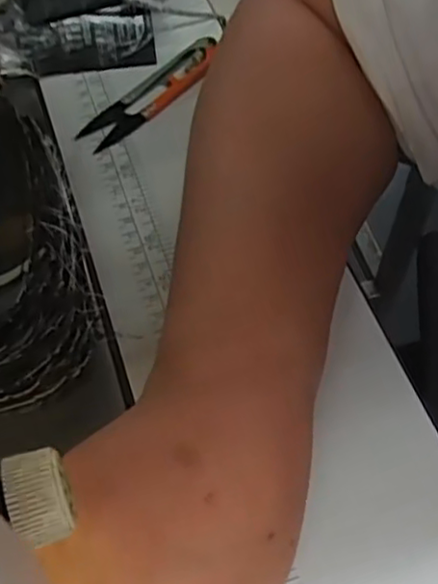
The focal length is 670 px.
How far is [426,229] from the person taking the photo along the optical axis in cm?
51.5

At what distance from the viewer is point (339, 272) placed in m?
0.28

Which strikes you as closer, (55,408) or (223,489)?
(223,489)

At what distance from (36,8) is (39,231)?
0.538 feet

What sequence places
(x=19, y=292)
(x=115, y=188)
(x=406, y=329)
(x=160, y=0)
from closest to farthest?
(x=19, y=292) < (x=115, y=188) < (x=160, y=0) < (x=406, y=329)

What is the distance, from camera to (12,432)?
11.23 inches

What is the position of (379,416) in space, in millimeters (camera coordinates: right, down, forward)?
(68, 53, 283)

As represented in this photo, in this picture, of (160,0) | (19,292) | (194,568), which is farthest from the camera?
(160,0)

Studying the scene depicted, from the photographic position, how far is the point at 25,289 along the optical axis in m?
0.24

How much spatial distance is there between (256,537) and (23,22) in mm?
297

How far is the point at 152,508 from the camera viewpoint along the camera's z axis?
0.20m

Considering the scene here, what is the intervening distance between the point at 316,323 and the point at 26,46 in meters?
0.24

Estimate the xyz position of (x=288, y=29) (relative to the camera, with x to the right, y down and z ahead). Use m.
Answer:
(0.032, -0.119, 0.315)

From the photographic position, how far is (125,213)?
345mm

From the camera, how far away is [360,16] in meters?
0.29

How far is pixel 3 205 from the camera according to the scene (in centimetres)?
26.8

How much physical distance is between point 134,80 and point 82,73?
0.03m

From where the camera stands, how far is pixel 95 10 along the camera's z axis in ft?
1.25

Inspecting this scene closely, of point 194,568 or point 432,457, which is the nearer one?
point 194,568

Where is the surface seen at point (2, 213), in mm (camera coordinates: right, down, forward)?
(-85, -31, 267)

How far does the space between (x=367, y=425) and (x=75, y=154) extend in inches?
8.23

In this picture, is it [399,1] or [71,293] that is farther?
[399,1]

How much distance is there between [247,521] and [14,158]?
0.17 m
